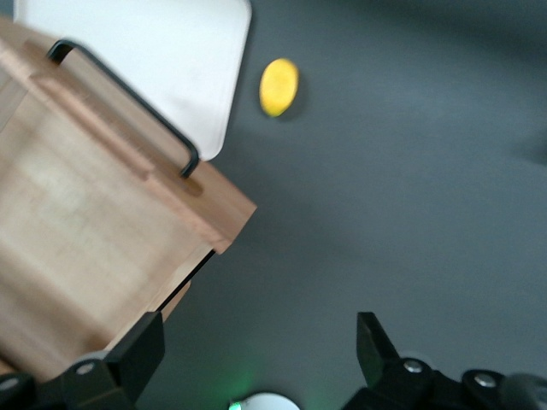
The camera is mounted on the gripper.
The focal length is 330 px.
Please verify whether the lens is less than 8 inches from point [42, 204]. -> no
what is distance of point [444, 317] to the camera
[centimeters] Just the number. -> 62.0
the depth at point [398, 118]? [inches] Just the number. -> 21.0
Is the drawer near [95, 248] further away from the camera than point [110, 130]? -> yes
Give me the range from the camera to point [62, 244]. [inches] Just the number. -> 15.0
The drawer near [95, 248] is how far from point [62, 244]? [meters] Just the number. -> 0.041
